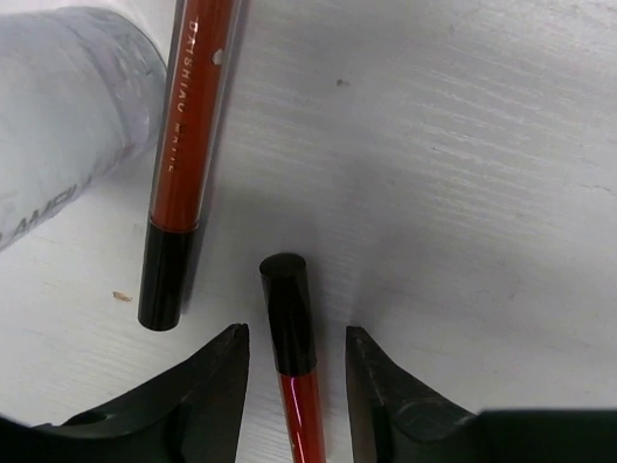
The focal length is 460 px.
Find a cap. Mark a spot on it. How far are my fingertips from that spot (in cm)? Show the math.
Where the fingertips would meet: pixel (294, 336), depth ≈ 14.9 cm
Cap: pixel (282, 269), depth ≈ 13.1 cm
Forward = object depth - fingertip depth = 13.1 - 14.9 = -1.8 cm
Right of the fingertips ≈ -0.3 cm
Down from the fingertips ≈ -2.1 cm
Straight-line distance = sqrt(forward^2 + right^2 + down^2) = sqrt((-1.8)^2 + (-0.3)^2 + (-2.1)^2) = 2.8 cm
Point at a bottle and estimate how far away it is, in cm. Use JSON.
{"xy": [56, 92], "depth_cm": 8.2}
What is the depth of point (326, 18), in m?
0.10
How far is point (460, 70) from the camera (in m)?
0.10
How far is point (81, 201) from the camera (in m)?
0.14
